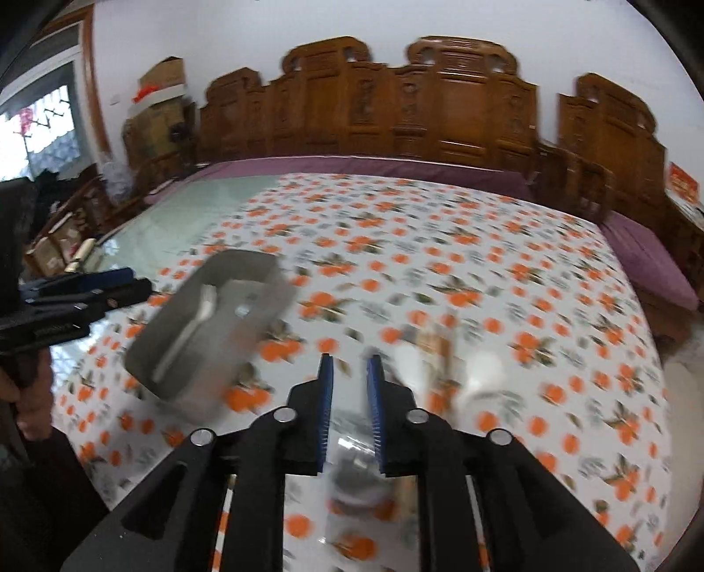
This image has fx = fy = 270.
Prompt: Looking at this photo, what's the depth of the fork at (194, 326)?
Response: Approximately 31.0 cm

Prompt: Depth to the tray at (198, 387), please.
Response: Approximately 19.8 cm

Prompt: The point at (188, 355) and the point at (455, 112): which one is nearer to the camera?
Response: The point at (188, 355)

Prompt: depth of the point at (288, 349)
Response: Approximately 28.1 cm

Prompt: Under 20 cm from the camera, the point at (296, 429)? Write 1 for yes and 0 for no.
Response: 1

